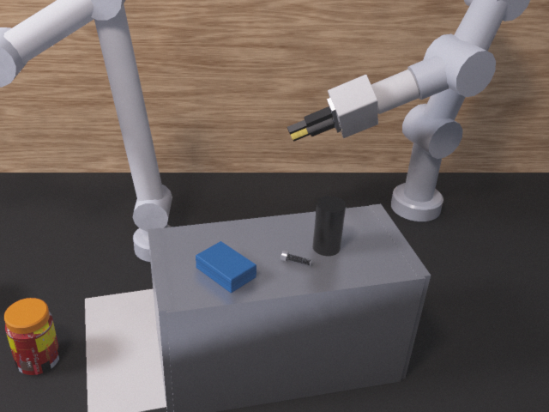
the block at (226, 266) camera depth: 28.0 in
camera-to-bolt at (295, 258) distance: 29.6 in
pixel (90, 367) observed depth: 33.0 in
Euclidean distance the cylinder at (328, 225) to pixel (403, 378): 10.6 in
closer to viewer the cylinder at (328, 225) vs pixel (192, 186): the cylinder at (328, 225)
depth diff pixel (55, 164) - pixel (132, 166): 14.0 in
distance camera to pixel (262, 361): 29.9 in
